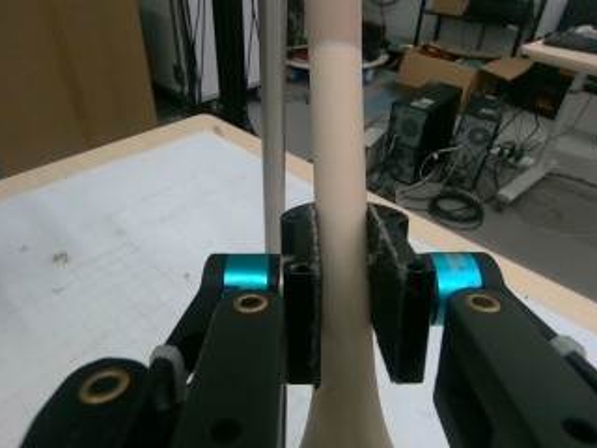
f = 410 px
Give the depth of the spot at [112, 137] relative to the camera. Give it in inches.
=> 77.3 inches
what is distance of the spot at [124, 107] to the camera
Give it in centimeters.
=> 192.7 centimeters
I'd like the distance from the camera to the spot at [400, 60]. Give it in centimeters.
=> 310.2 centimeters
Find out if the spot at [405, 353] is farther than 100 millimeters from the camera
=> nope
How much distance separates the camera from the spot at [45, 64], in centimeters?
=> 164.1 centimeters
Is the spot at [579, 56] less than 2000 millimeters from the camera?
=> yep
